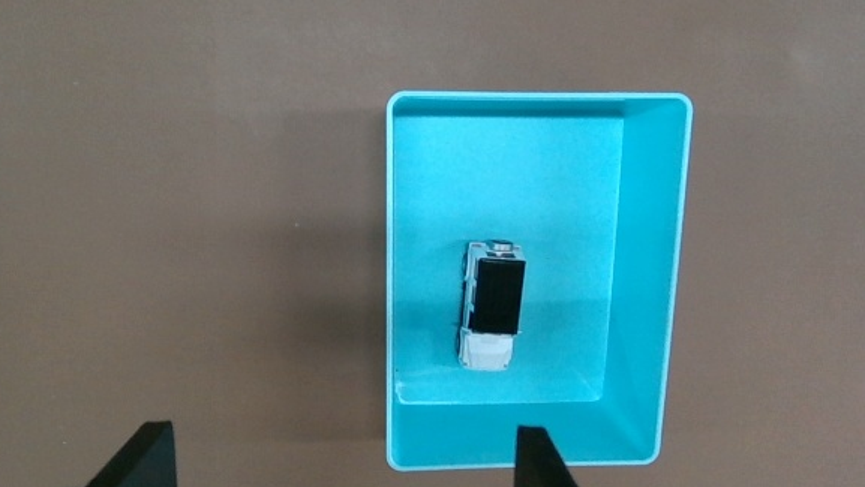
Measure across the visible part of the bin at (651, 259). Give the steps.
Physical size ≈ 25.9 cm
Edge pixels: (387, 281), (676, 281)
Size in pixels = 676 − 387 = 289 px
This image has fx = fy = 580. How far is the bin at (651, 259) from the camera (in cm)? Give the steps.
Distance from the camera = focal length × physical size ÷ size in pixels = 580 × 25.9 ÷ 289 = 52.0 cm
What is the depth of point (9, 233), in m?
0.549
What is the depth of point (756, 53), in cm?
54.8
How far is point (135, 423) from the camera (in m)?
0.587
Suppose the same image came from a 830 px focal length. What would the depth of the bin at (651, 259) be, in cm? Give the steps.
Distance from the camera = focal length × physical size ÷ size in pixels = 830 × 25.9 ÷ 289 = 74.4 cm
